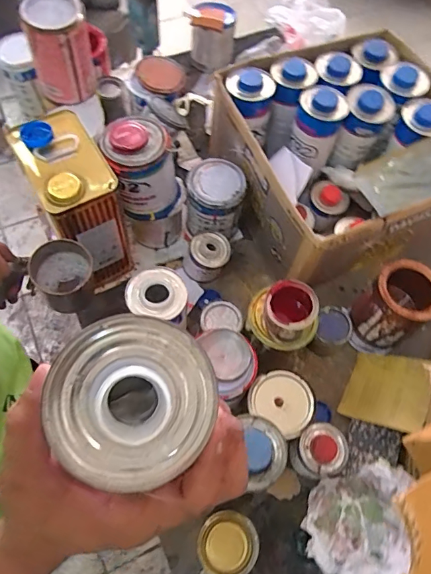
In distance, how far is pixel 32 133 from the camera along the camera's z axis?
63.1cm

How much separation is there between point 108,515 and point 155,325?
0.325ft

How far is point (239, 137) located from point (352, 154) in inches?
9.45

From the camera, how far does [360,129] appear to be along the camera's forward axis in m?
0.794

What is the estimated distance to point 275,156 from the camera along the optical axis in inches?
32.63

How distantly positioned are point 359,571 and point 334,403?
252 mm

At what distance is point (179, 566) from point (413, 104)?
33.73 inches

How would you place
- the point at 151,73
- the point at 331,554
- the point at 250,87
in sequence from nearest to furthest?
1. the point at 331,554
2. the point at 250,87
3. the point at 151,73

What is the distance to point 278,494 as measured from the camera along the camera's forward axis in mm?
688

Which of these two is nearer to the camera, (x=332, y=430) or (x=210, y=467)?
(x=210, y=467)

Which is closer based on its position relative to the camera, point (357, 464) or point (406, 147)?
point (357, 464)

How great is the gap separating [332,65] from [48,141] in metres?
0.547

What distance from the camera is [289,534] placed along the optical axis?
656mm

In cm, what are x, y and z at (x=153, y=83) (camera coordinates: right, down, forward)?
(-12.4, -40.5, 87.1)

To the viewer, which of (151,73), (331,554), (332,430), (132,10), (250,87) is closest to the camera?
(331,554)

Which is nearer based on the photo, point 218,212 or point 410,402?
point 410,402

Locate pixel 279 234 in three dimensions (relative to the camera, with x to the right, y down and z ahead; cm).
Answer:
(10.8, -9.0, 74.7)

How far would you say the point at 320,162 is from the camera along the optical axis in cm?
86.2

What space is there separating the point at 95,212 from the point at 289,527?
550 millimetres

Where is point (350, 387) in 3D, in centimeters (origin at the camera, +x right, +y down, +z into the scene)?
(23.1, 17.2, 75.1)

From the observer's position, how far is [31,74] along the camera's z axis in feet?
2.865

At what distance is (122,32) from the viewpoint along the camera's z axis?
5.613 ft

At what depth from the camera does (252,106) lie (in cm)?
76.8
